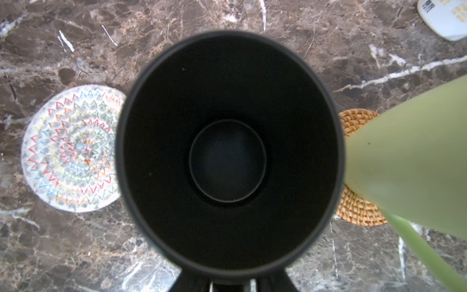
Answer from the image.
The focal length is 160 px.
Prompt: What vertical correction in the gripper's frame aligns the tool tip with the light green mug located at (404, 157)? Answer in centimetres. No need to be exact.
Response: The TCP, moving up or down in the gripper's frame to center on the light green mug located at (404, 157), needs to go 4 cm up.

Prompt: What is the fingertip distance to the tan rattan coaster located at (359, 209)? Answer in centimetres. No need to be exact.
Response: That's about 13 cm.

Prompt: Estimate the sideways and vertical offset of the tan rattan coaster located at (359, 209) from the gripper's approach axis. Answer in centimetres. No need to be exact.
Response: Move the gripper 12 cm right and 3 cm down.

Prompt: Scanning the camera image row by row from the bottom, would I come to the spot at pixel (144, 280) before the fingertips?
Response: Yes.

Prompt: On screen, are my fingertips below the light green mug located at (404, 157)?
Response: Yes.

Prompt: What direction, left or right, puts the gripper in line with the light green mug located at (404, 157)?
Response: right

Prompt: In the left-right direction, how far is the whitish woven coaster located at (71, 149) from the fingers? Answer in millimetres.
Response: About 146 mm left, I think.

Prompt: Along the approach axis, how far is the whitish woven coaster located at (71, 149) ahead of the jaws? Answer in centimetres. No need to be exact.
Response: 7 cm more.

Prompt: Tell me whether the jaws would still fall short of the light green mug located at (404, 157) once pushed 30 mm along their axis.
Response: No.

